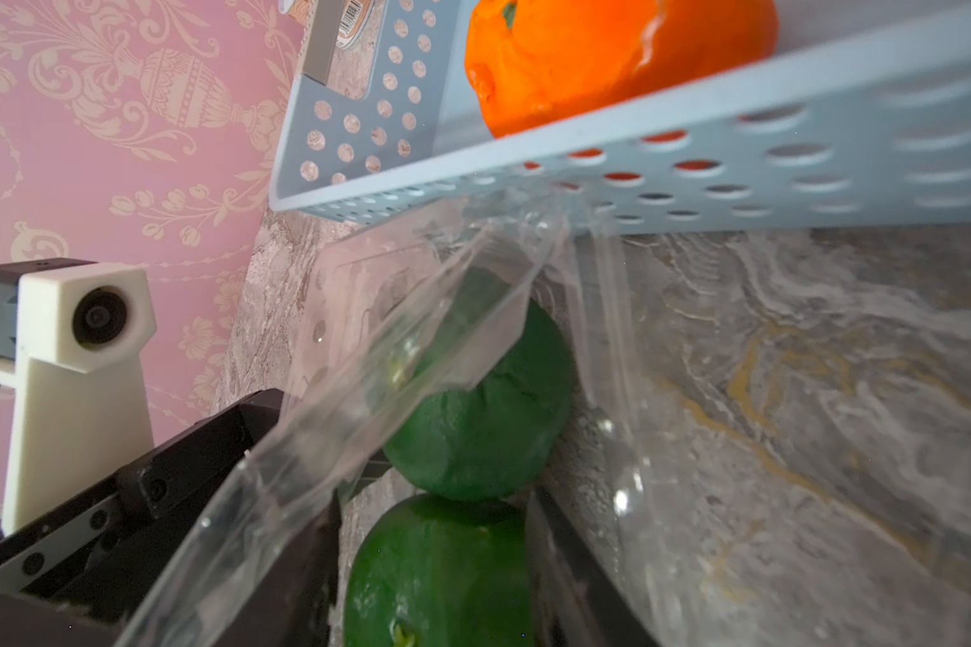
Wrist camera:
1. In end-effector terms, how much left/right and up/down until the tool tip points at the container seen at 873,127 (inches)? No need to be exact.
3 inches right; 3 inches up
